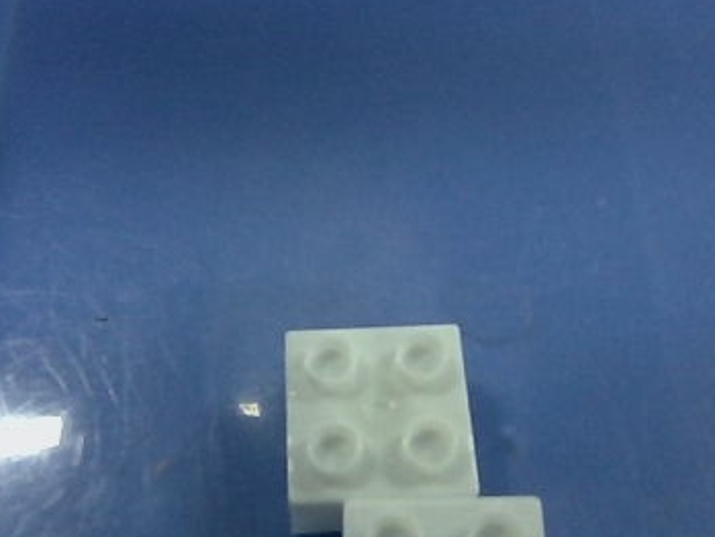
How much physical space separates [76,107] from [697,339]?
0.148m

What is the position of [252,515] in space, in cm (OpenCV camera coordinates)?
(-1.9, 4.5, 17.4)

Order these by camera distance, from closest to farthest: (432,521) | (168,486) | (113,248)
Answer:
(432,521) < (168,486) < (113,248)

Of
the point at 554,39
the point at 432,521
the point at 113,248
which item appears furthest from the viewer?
the point at 554,39

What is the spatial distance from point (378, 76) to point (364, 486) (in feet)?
0.355

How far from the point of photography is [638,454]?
0.181 metres

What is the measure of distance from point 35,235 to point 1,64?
50mm

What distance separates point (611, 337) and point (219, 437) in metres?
0.082

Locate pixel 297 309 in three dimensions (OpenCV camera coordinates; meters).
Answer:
(-0.012, 0.008, 0.196)

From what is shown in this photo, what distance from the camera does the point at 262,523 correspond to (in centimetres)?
17.4

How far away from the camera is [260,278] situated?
7.84 inches

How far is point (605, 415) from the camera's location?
0.185m

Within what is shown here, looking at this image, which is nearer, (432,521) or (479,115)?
(432,521)

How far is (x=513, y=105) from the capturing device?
22.3 cm

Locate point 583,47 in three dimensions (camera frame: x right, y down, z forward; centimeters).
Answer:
(5.6, -5.5, 23.3)

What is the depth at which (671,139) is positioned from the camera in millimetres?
219

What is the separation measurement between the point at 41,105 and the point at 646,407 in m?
0.150

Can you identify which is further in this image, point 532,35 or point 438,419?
point 532,35

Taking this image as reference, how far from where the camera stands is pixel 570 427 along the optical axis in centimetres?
18.3

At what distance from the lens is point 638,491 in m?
0.177

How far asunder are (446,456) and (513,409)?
31 mm

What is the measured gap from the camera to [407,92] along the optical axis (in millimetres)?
225

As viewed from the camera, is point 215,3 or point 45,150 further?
point 215,3
